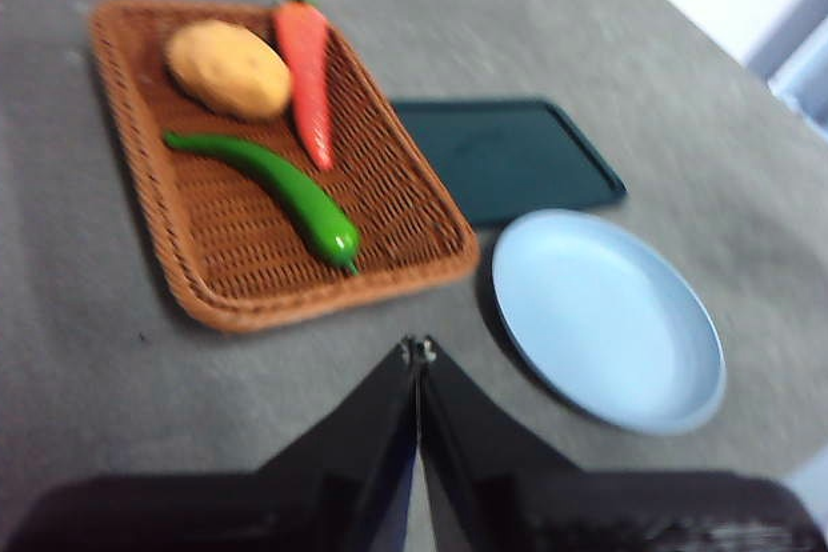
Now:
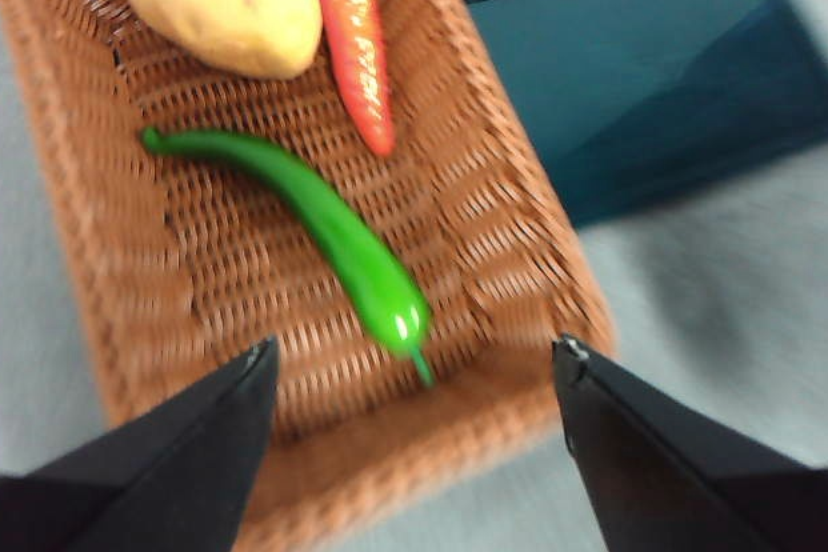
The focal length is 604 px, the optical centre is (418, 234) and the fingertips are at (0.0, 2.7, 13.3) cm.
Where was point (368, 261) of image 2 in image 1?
[319, 206]
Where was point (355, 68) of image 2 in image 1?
[309, 114]
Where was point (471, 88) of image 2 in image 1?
[382, 121]
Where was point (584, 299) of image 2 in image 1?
[458, 225]
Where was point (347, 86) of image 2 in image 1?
[304, 123]
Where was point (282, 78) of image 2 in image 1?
[262, 115]
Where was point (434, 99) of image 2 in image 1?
[358, 134]
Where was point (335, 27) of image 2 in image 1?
[298, 89]
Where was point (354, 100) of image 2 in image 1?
[307, 132]
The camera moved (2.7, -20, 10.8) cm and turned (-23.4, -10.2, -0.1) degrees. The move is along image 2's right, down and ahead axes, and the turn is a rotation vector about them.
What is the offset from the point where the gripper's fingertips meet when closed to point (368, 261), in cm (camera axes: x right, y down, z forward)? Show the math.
In image 1: (319, 206)
Lens distortion: small
Corrected for the turn = (319, 206) rotated by (23.4, 10.2, 0.1) degrees = (424, -60)
Disparity in y = -60 - 261 = -321 px
Pixels from centre = -60 - 234 = -294 px
Depth = (focal length × move down - pixels from centre × move ahead) / disparity = (604 × (-20) - (-294) × 10.8) / (-321) = (-12080 - (-3175.2)) / (-321) = -8904.8 / (-321) = 27.7 cm
Right of the camera = (x - centre x) × depth / focal length = (368 - 418) × 27.7 / 604 = -2.3 cm
Down from the camera = (y - centre y) × depth / focal length = (261 - 234) × 27.7 / 604 = 1.2 cm
From the fingertips = (right, down, depth) - fingertips = (-2.3, 1.2, 27.7) - (0.0, 2.7, 13.3) = (-2.3, -1.5, 14.4) cm
Would closing now pinch that exact spot? no
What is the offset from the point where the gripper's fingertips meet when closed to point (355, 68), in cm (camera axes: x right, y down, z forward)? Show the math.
In image 1: (309, 114)
Lens distortion: small
Corrected for the turn = (309, 114) rotated by (23.4, 10.2, 0.1) degrees = (410, -179)
Disparity in y = -179 - 68 = -247 px
Pixels from centre = -179 - 234 = -413 px
Depth = (focal length × move down - pixels from centre × move ahead) / disparity = (604 × (-20) - (-413) × 10.8) / (-247) = (-12080 - (-4460.4)) / (-247) = -7619.6 / (-247) = 30.8 cm
Right of the camera = (x - centre x) × depth / focal length = (355 - 418) × 30.8 / 604 = -3.2 cm
Down from the camera = (y - centre y) × depth / focal length = (68 - 234) × 30.8 / 604 = -8.5 cm
From the fingertips = (right, down, depth) - fingertips = (-3.2, -8.5, 30.8) - (0.0, 2.7, 13.3) = (-3.2, -11.2, 17.5) cm
Would closing now pinch that exact spot? no
